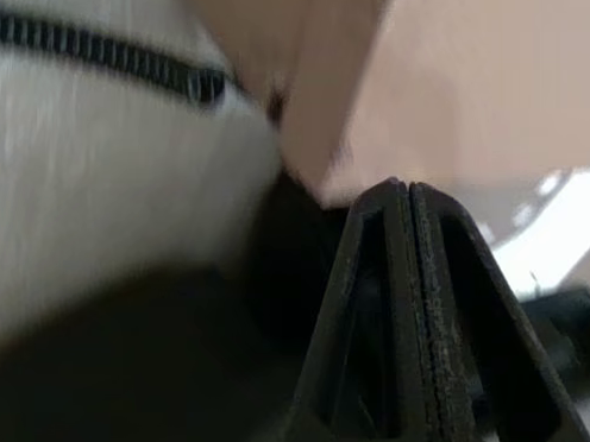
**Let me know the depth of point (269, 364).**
Approximately 47.0cm

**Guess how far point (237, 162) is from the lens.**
Approximately 49.9cm

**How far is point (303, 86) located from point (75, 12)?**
Approximately 14.4cm

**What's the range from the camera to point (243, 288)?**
Approximately 55.3cm

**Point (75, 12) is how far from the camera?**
Approximately 37.9cm

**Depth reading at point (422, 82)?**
Approximately 28.8cm

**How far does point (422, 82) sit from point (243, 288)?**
Approximately 29.6cm

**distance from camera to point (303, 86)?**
Approximately 29.8cm

